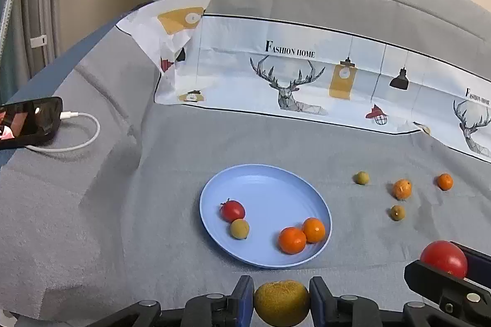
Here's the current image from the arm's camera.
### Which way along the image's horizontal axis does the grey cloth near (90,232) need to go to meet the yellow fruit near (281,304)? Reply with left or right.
right

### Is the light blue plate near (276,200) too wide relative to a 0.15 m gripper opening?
Yes

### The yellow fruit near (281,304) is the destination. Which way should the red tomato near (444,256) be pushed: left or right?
left

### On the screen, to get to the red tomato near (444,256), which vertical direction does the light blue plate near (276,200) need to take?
down

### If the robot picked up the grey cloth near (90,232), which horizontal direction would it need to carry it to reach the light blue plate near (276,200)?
right

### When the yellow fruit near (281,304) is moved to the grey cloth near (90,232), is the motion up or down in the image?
up

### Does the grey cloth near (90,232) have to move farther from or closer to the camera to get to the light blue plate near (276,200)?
farther

